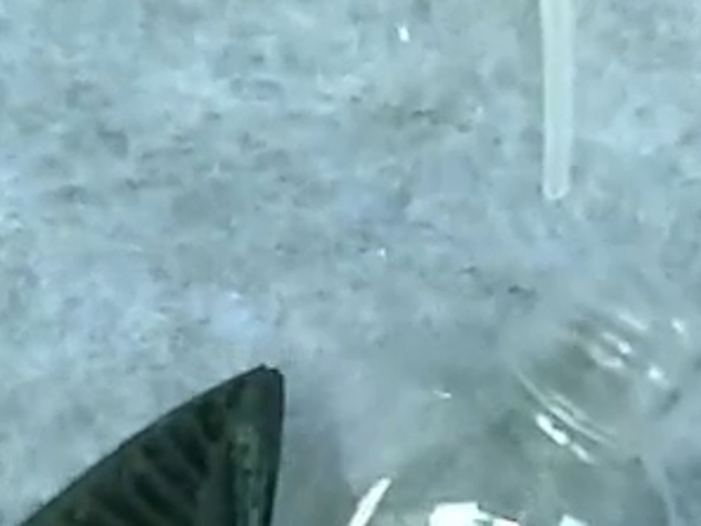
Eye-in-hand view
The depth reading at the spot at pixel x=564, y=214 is 122 millimeters.
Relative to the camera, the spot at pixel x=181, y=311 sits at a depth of 129 millimeters.
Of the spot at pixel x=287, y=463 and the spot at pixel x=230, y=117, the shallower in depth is the spot at pixel x=230, y=117.
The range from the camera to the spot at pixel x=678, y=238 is 122 millimeters.
